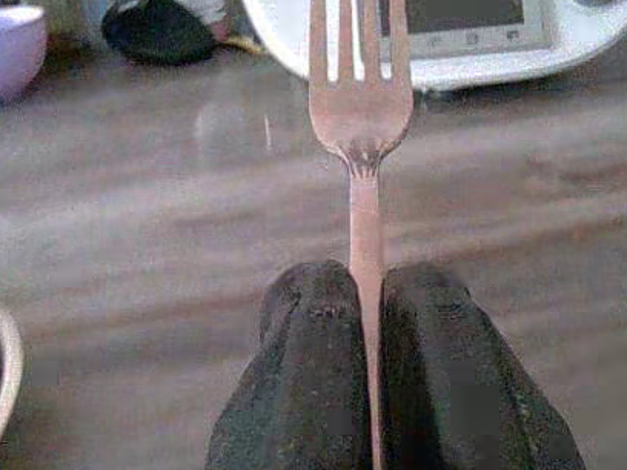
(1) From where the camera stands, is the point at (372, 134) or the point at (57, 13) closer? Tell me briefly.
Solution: The point at (372, 134), by the look of it.
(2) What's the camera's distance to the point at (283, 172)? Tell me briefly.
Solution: Depth: 350 mm.
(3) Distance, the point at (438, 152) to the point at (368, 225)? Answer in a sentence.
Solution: I get 244 mm.
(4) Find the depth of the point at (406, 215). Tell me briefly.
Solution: Roughly 293 mm.
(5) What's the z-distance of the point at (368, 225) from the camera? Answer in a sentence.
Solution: The depth is 119 mm.
